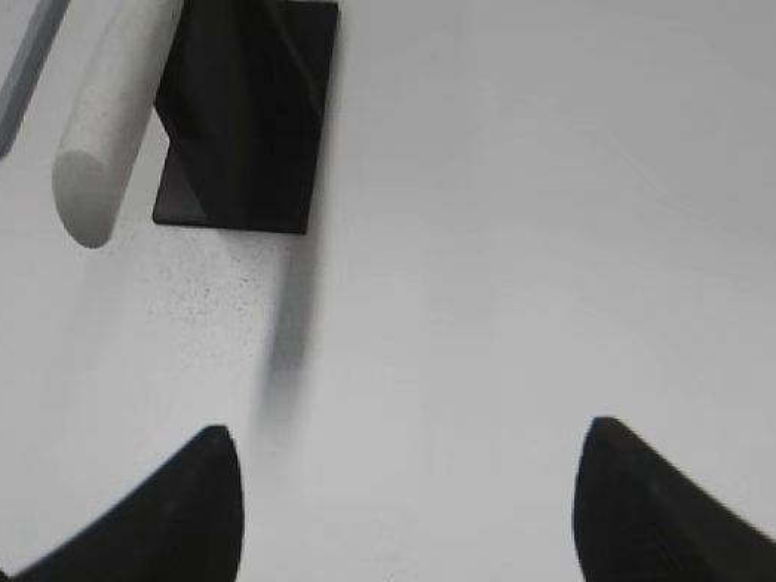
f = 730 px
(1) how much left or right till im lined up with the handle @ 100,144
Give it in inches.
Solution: 3.5 left
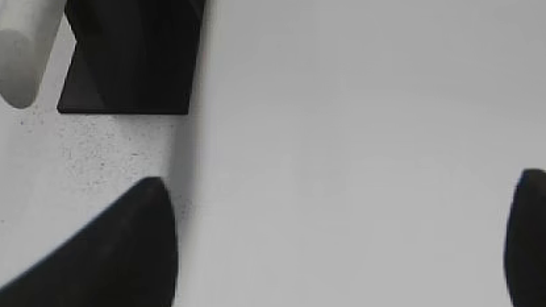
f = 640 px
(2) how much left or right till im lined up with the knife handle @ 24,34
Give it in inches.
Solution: 4.7 left
